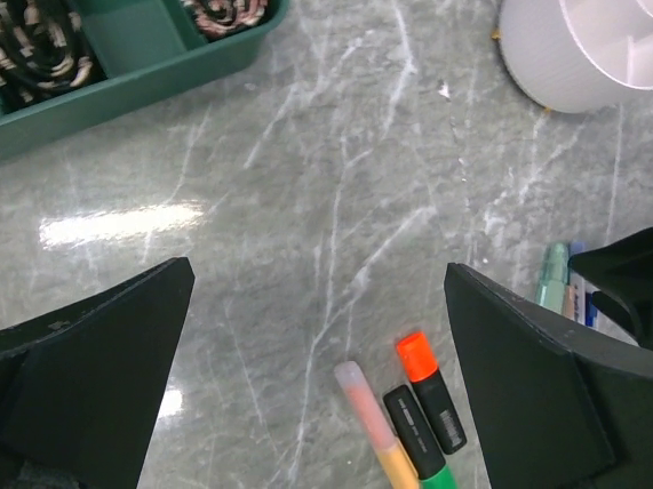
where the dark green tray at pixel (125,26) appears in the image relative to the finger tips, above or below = above
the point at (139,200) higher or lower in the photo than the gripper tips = higher
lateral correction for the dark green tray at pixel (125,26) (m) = left 0.15
